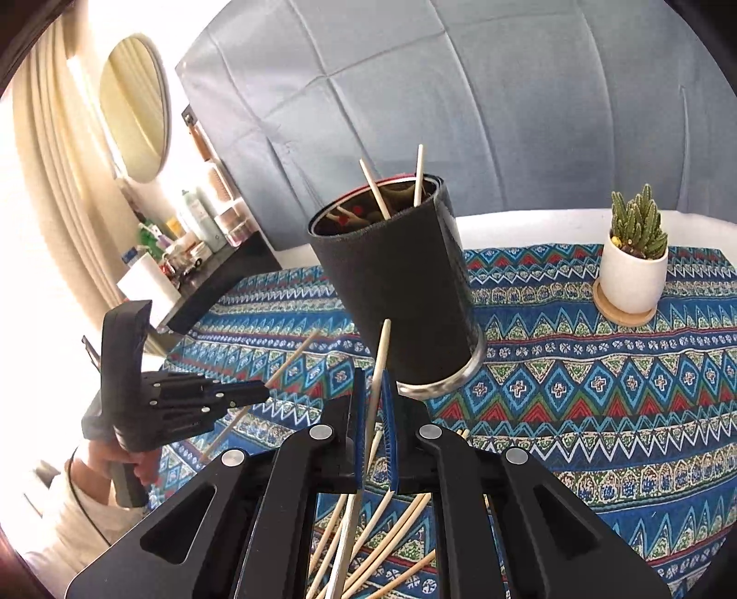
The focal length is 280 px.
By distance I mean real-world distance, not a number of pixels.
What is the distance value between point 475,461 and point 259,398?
8.95 inches

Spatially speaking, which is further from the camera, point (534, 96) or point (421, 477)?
point (534, 96)

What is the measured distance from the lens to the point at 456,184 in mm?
419

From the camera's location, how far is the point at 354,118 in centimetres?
39.8

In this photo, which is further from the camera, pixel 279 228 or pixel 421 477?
pixel 279 228

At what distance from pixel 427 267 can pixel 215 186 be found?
0.684m

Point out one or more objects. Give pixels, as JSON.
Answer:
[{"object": "single paler chopstick", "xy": [380, 364]}, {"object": "small potted cactus", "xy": [638, 254]}]

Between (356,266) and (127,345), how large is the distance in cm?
17.6

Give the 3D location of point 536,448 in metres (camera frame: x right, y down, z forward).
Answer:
(0.127, 0.107, 0.166)

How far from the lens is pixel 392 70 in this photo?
1.032 ft

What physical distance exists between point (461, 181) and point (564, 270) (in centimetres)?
22.5

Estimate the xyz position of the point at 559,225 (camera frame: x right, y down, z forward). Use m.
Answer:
(0.316, -0.134, 0.375)

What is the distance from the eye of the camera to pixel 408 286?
179 millimetres

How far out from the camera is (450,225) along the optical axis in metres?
0.178

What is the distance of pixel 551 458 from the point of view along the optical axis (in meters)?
0.154

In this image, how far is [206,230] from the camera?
736mm

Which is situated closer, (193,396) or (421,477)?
(421,477)

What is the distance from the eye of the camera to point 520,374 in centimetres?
21.8
